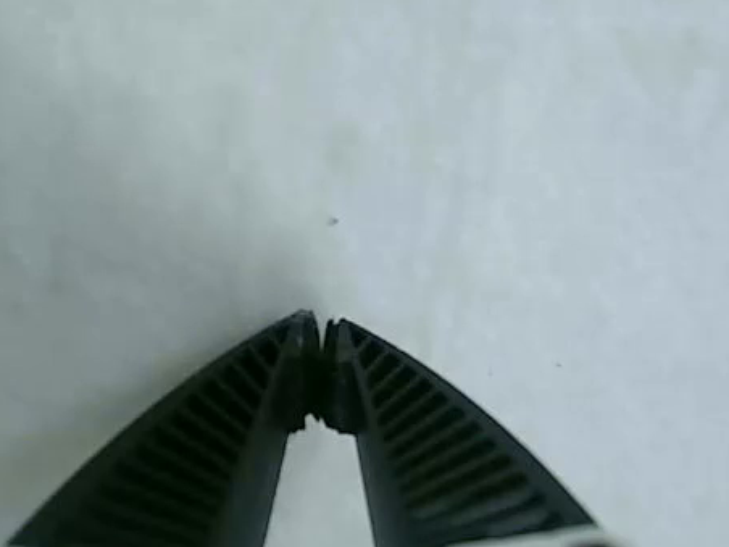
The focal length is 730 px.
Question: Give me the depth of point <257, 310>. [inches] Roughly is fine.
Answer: About 6 in.

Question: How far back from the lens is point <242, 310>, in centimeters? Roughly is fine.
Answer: About 14 cm.

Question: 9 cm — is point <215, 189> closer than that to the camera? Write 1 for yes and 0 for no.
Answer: 0

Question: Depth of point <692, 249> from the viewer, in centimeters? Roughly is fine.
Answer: About 18 cm.

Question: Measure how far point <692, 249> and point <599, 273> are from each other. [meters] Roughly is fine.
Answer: About 0.03 m.

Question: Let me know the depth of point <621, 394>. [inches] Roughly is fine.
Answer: About 7 in.

